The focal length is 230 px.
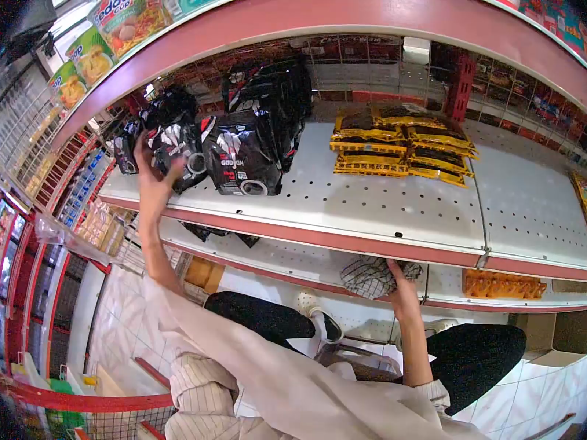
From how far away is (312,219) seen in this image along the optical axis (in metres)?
0.277

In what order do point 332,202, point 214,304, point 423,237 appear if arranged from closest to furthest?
point 423,237 → point 332,202 → point 214,304

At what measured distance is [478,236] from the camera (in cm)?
20.8

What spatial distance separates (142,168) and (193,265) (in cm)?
76.6

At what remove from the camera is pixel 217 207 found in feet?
1.044

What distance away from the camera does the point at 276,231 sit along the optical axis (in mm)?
291

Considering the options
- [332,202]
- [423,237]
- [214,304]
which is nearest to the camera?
[423,237]

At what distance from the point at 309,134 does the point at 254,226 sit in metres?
0.182

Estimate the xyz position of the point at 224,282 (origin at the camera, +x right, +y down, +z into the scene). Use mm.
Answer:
(-317, 283, 968)

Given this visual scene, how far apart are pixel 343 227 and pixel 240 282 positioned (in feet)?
2.579

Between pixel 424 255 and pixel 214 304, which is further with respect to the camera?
pixel 214 304

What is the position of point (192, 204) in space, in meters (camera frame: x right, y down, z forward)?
(-0.161, -0.025, 0.335)

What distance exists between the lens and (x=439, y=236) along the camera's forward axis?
22.5 cm

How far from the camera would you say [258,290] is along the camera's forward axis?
907 millimetres

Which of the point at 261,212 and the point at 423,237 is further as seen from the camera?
the point at 261,212

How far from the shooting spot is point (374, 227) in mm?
252

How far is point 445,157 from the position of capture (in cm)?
23.5

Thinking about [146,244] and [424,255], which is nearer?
[424,255]

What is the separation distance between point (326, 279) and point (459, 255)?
33.8 centimetres

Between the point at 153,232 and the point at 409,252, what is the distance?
0.364m

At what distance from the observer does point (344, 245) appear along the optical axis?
0.264 metres

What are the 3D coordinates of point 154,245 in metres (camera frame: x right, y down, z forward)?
(-0.223, 0.040, 0.309)

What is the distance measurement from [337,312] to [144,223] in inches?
28.97
